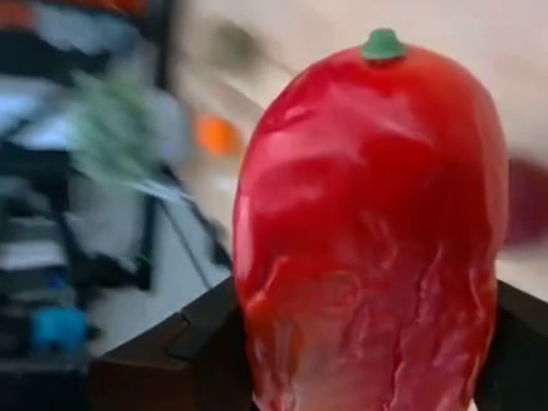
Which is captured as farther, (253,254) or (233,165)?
(233,165)

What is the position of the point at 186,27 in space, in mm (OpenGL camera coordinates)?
(-123, 255, -590)

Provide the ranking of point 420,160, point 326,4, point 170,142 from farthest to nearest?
point 170,142 → point 326,4 → point 420,160

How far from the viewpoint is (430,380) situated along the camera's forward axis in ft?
0.23

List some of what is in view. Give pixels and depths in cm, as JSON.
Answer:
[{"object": "mango", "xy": [367, 230], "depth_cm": 6.6}]

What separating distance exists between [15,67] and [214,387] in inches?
181.85

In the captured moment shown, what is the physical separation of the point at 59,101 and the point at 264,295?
0.61 m

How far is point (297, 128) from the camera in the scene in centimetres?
6.9

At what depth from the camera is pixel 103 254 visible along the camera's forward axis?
0.77 m

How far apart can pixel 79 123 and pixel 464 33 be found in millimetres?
462

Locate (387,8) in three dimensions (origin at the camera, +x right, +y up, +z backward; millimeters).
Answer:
(76, 131, -262)

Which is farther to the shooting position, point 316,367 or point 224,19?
point 224,19

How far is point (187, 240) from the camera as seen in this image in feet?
2.15

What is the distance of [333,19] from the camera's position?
310mm

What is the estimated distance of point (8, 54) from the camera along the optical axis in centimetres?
375.8

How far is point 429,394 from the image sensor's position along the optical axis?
7.2 cm

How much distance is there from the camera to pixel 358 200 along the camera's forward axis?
2.56 inches
